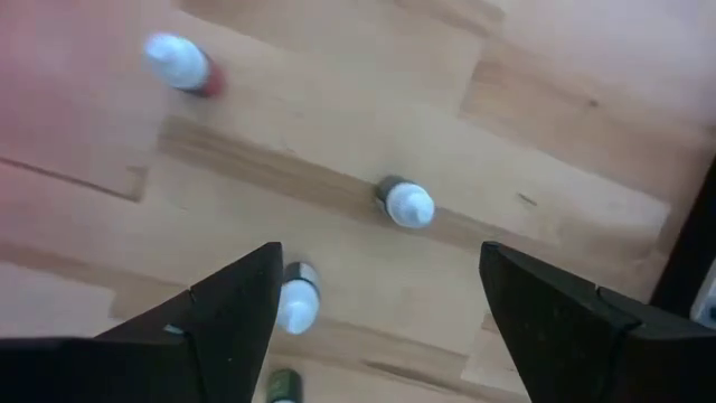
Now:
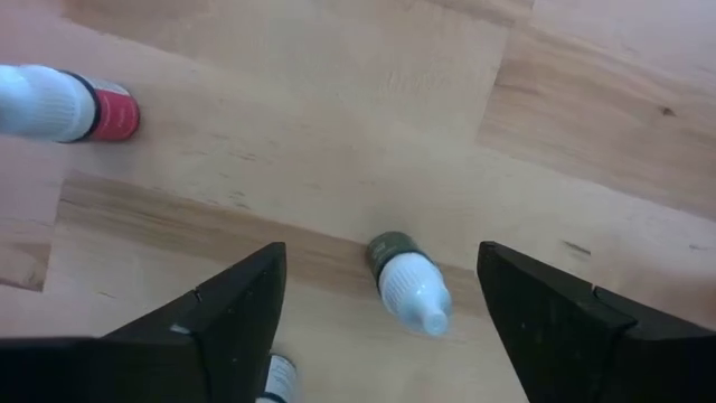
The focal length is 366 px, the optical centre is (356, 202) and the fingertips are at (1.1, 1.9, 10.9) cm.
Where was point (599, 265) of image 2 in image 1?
[542, 214]
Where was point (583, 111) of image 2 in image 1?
[535, 100]
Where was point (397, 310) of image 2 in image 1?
[398, 215]
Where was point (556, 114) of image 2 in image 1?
[516, 101]
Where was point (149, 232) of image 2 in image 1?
[220, 164]
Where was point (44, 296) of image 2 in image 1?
[140, 206]
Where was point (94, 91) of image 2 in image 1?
[208, 57]
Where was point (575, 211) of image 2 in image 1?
[526, 171]
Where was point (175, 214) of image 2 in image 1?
[239, 152]
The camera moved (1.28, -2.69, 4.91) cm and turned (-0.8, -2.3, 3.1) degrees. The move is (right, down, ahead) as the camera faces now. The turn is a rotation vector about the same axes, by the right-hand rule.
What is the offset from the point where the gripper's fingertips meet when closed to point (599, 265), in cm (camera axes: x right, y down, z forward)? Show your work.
Same point in image 1: (542, 214)
Lens distortion: small
Without the rotation = (542, 214) rotated by (0.8, 2.3, -3.1) degrees = (561, 198)
Shift in y = 198 − 265 = -67 px
Pixels from centre = 198 − 202 = -4 px
Depth = (focal length × move down − pixels from centre × move ahead) / shift = (366 × (-2.69) − (-4) × 4.91) / (-67) = (-984.54 − (-19.64)) / (-67) = -964.9 / (-67) = 14.4 cm
Right of the camera = (x − centre x) × depth / focal length = (599 − 356) × 14.4 / 366 = 9.6 cm
Down from the camera = (y − centre y) × depth / focal length = (265 − 202) × 14.4 / 366 = 2.5 cm
From the fingertips = (right, down, depth) − fingertips = (9.6, 2.5, 14.4) − (1.1, 1.9, 10.9) = (8.5, 0.6, 3.5) cm
Is that point where the fingertips would close? no
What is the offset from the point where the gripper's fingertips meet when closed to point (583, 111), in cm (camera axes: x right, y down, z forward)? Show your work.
Same point in image 1: (535, 100)
Lens distortion: small
Without the rotation = (535, 100) rotated by (0.8, 2.3, -3.1) degrees = (548, 82)
Shift in x = 548 − 583 = -35 px
Pixels from centre = 548 − 356 = 192 px
Depth = (focal length × move right − pixels from centre × move ahead) / shift = (366 × 1.28 − 192 × 4.91) / (-35) = (468.48 − 942.72) / (-35) = -474.24 / (-35) = 13.5 cm
Right of the camera ≈ 8.5 cm
Down from the camera ≈ -3.4 cm
From the fingertips = (right, down, depth) − fingertips = (8.5, -3.4, 13.5) − (1.1, 1.9, 10.9) = (7.4, -5.3, 2.6) cm
Is that point where the fingertips would close? no
